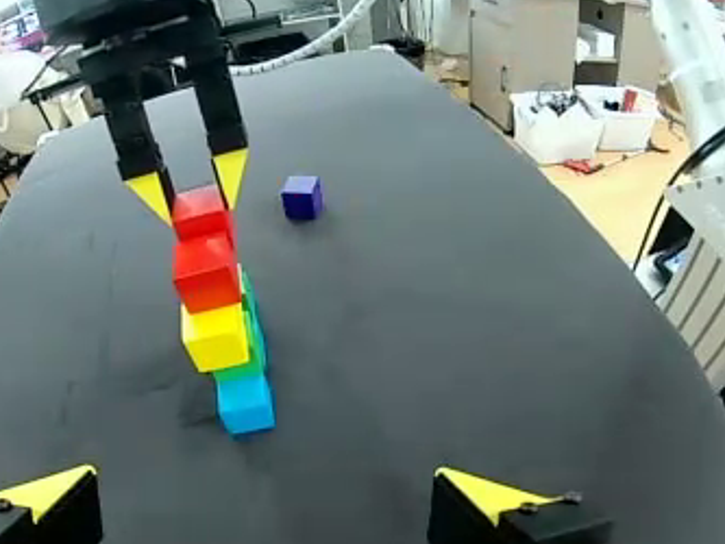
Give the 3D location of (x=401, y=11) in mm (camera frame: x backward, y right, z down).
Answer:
(-2589, 327, -1645)

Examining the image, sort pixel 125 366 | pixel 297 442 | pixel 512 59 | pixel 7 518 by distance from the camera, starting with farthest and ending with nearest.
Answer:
1. pixel 512 59
2. pixel 125 366
3. pixel 297 442
4. pixel 7 518

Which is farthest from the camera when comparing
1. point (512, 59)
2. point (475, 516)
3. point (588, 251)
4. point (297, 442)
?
point (512, 59)

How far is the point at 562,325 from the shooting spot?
33.8 centimetres

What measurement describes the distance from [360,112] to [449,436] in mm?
466

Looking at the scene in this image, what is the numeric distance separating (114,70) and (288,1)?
9.491ft

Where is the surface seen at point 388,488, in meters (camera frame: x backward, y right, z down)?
(-0.253, 0.020, 0.128)

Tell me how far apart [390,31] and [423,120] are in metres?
2.604

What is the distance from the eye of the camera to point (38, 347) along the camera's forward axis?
334 mm

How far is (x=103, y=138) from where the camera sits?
641 millimetres

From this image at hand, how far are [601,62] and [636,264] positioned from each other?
5.248ft

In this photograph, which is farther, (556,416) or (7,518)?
(556,416)

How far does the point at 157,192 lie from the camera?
9.36 inches

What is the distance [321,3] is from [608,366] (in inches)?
116.87

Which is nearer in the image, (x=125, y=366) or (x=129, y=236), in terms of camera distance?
(x=125, y=366)

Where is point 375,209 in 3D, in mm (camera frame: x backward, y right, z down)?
(-448, 14, -60)

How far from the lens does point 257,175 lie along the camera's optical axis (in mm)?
507

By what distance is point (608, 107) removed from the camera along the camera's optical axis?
78.41 inches

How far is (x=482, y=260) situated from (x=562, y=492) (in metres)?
0.207

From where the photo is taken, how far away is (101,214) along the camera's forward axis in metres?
0.479

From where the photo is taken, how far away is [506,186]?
47.1cm

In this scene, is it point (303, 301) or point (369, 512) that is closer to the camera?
point (369, 512)

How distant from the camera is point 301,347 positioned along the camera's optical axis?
332 mm
